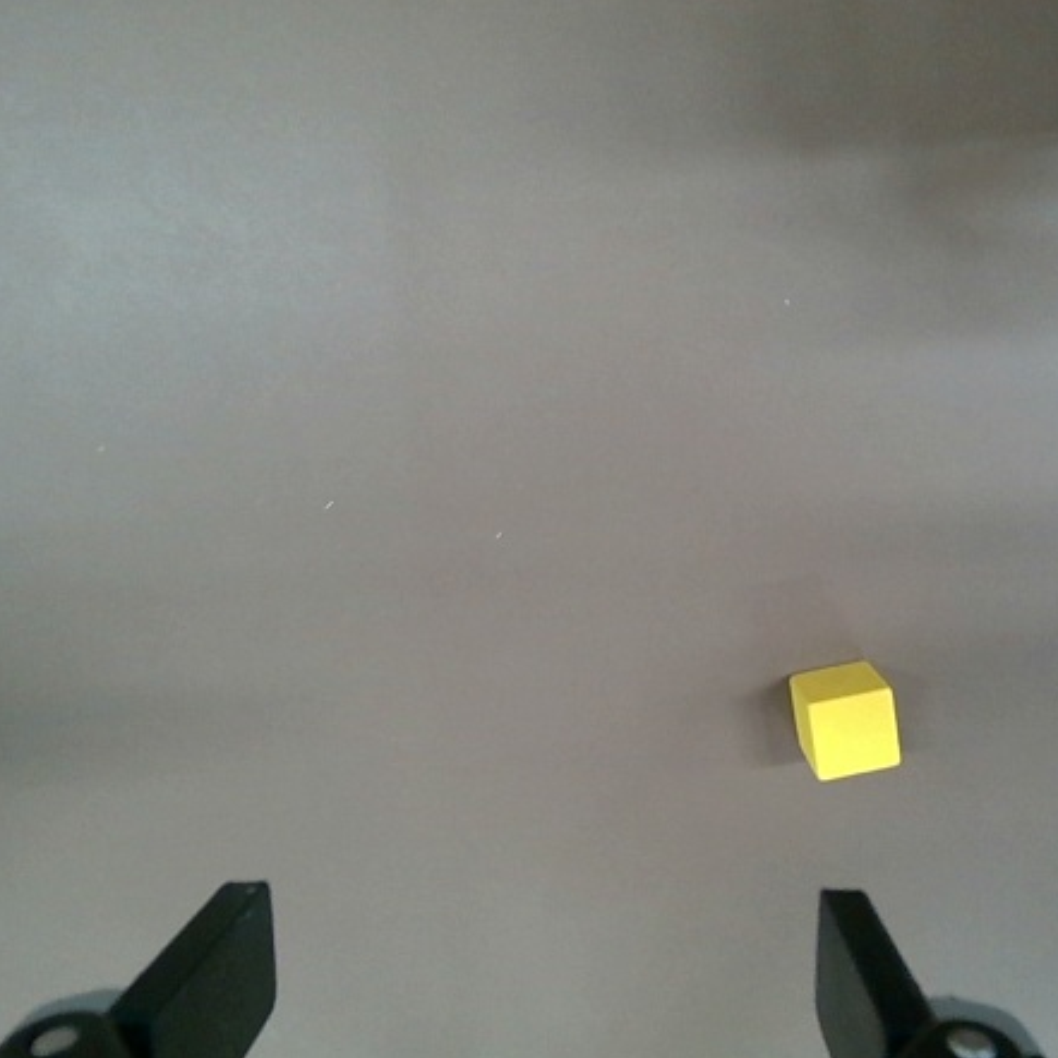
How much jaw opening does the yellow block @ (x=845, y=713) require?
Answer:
0.056 meters
